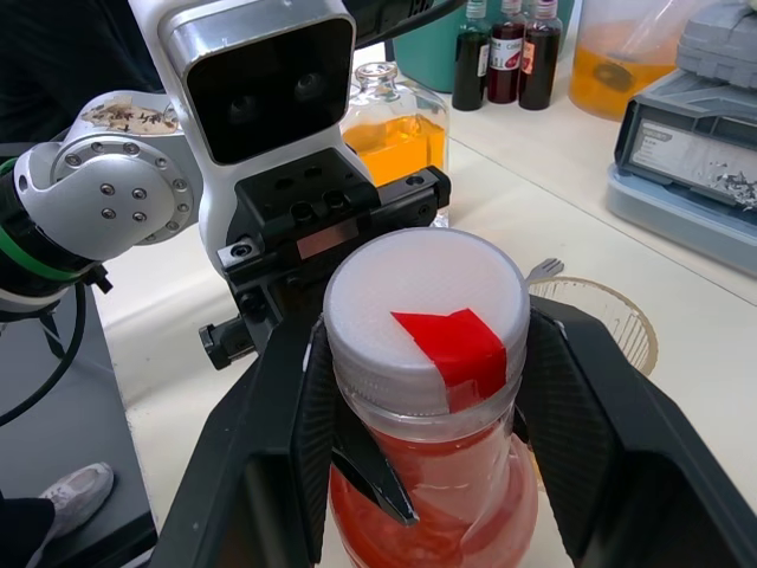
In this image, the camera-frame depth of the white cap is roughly 7.8 cm.
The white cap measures 3.2 cm across.
